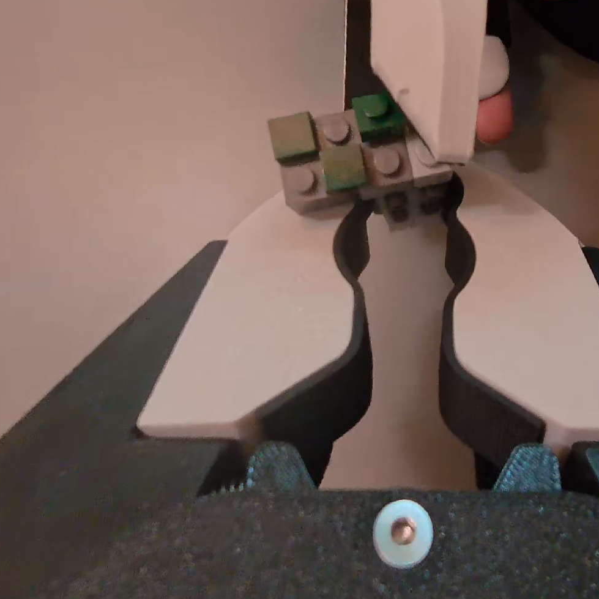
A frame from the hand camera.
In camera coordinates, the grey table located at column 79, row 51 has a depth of 0.231 m.
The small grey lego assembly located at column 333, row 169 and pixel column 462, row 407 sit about 0.045 m from each other.
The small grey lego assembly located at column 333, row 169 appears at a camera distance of 0.086 m.
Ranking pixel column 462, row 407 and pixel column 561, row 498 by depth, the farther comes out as pixel column 462, row 407.
